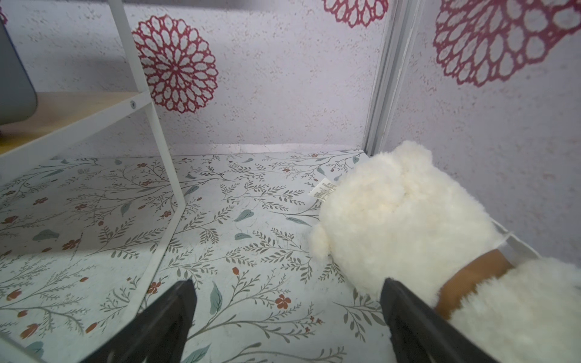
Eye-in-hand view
For the fingers to line up with the dog at <392, 220>, the hand should shift 93 mm to the right.
The forward distance from the fingertips along the approach axis to the dog at <392, 220> is 86 mm.
